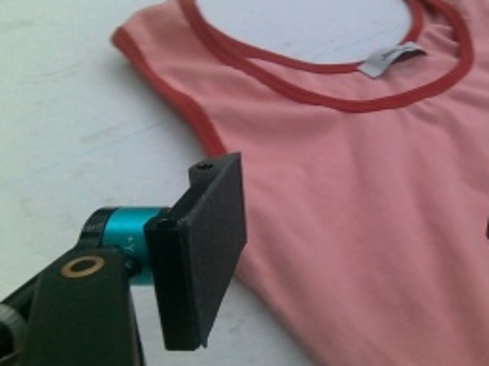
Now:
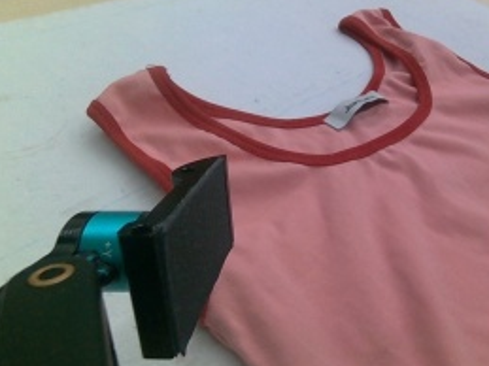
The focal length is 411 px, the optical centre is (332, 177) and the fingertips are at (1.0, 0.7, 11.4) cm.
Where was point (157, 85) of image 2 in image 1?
[185, 17]
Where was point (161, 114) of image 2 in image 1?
[188, 47]
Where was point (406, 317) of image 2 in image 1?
[440, 272]
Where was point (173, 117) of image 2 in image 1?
[201, 51]
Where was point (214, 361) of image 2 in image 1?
[234, 299]
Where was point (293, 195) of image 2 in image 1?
[324, 139]
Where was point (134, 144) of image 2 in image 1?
[160, 76]
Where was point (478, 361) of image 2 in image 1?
out of view
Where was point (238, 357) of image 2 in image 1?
[260, 297]
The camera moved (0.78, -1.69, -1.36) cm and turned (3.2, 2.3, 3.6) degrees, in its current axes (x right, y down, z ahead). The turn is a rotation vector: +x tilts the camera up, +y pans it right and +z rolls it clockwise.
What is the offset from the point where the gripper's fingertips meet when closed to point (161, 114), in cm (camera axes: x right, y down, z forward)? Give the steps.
Match in image 1: (188, 47)
Lens distortion: small
Corrected for the turn = (188, 47) rotated by (-3.2, -2.3, -3.6) degrees = (164, 80)
Shift in y = 80 − 114 = -34 px
Pixels from centre = 80 − 177 = -97 px
Depth = (focal length × move down − pixels from centre × move ahead) ÷ shift = (411 × (-1.69) − (-97) × (-1.36)) ÷ (-34) = (-694.59 − 131.92) ÷ (-34) = -826.51 ÷ (-34) = 24.3 cm
Right of the camera = (x − centre x) × depth ÷ focal length = (161 − 332) × 24.3 ÷ 411 = -10.1 cm
Down from the camera = (y − centre y) × depth ÷ focal length = (114 − 177) × 24.3 ÷ 411 = -3.7 cm
From the fingertips = (right, down, depth) − fingertips = (-10.1, -3.7, 24.3) − (1.0, 0.7, 11.4) = (-11.1, -4.4, 12.9) cm
Between the fingers? no
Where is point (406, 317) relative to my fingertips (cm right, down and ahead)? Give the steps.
Match in image 1: (440, 272)
Lens distortion: small
Corrected for the turn = (440, 272) rotated by (-3.2, -2.3, -3.6) degrees = (430, 289)
Shift in y = 289 − 317 = -28 px
Pixels from centre = 289 − 177 = 112 px
Depth = (focal length × move down − pixels from centre × move ahead) ÷ shift = (411 × (-1.69) − 112 × (-1.36)) ÷ (-28) = (-694.59 − (-152.32)) ÷ (-28) = -542.27 ÷ (-28) = 19.4 cm
Right of the camera = (x − centre x) × depth ÷ focal length = (406 − 332) × 19.4 ÷ 411 = 3.5 cm
Down from the camera = (y − centre y) × depth ÷ focal length = (317 − 177) × 19.4 ÷ 411 = 6.6 cm
From the fingertips = (right, down, depth) − fingertips = (3.5, 6.6, 19.4) − (1.0, 0.7, 11.4) = (2.5, 5.9, 8.0) cm
Between the fingers? no
